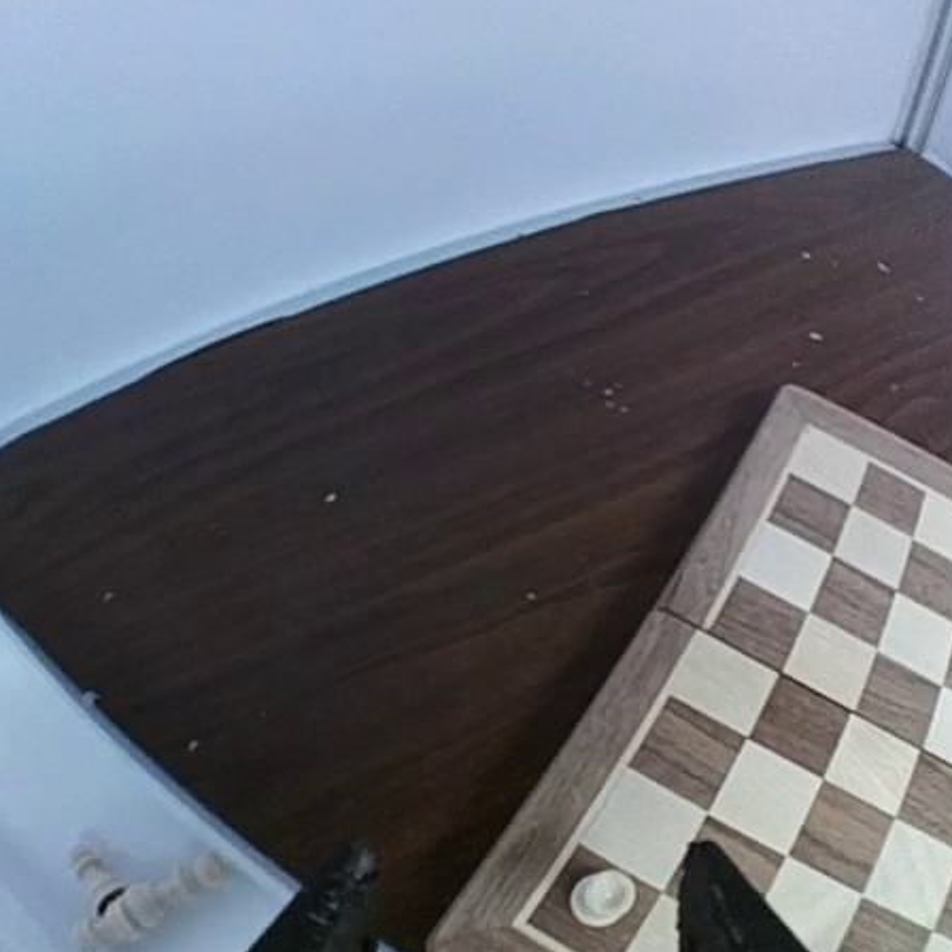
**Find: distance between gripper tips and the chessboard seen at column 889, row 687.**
It's 194 millimeters.

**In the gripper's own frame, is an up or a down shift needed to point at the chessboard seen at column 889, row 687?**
Go down.

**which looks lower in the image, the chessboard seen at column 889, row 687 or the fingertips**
In the image, the fingertips appear lower than the chessboard seen at column 889, row 687.

